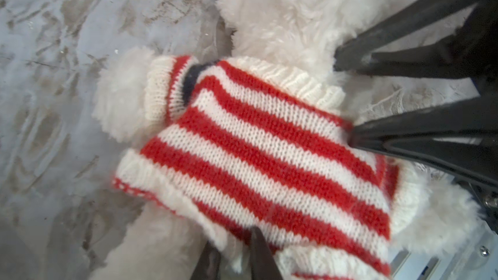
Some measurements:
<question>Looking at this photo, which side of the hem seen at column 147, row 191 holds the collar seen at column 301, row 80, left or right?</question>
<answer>right</answer>
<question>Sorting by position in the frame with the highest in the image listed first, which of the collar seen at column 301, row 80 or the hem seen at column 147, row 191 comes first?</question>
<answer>the collar</answer>
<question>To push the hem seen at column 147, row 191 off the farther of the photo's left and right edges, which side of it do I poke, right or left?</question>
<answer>left</answer>
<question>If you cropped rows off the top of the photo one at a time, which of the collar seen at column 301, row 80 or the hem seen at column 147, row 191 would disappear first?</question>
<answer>the collar</answer>
